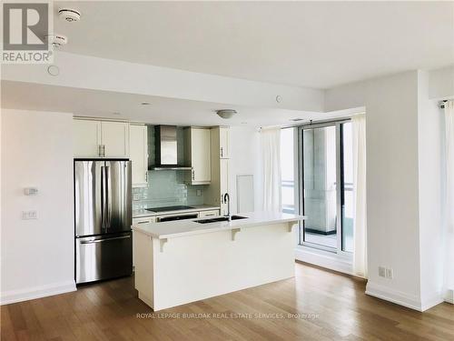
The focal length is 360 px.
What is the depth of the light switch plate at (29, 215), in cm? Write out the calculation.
Endpoints: (21, 215), (37, 215)
True span ≈ 19.7 cm
Span in pixels = 37 - 21 = 16 px
Depth = focal length · true span / span in pixels = 360 · 19.7 / 16 = 443.2 cm
